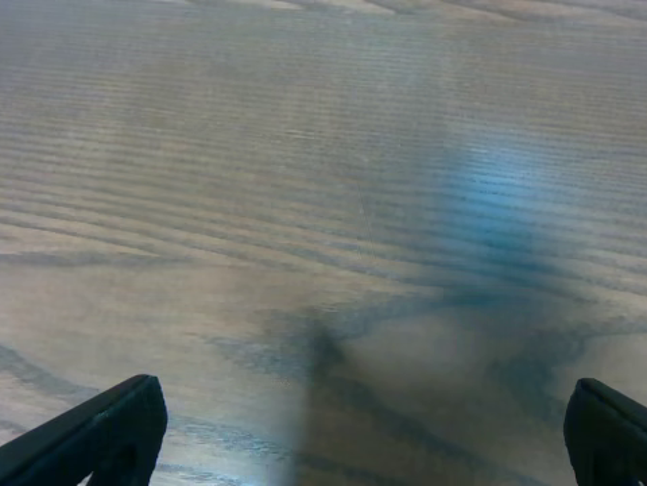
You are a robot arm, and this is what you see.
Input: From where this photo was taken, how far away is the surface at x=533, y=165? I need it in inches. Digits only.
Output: 8.4
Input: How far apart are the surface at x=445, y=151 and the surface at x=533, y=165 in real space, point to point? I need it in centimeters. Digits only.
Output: 4.5
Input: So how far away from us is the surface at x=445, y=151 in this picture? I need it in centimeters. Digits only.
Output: 22.5
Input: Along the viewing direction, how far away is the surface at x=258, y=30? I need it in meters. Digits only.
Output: 0.285
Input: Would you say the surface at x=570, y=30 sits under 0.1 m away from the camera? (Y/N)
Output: N
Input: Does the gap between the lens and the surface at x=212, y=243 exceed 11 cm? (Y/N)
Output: Y
